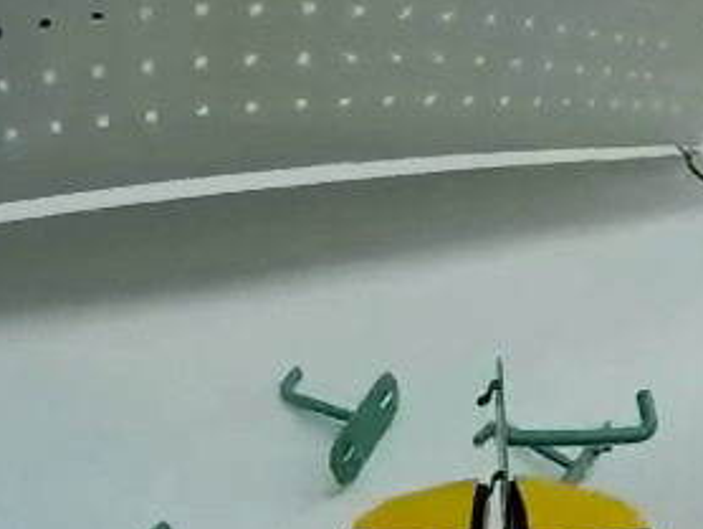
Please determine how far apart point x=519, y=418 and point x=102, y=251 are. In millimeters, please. 207 mm
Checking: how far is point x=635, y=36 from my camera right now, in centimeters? 29.9 cm
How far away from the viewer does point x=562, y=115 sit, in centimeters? 33.1 cm
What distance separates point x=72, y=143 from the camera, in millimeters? 240 mm
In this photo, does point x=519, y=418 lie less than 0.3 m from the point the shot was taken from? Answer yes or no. Yes
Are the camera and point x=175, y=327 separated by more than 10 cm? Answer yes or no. Yes
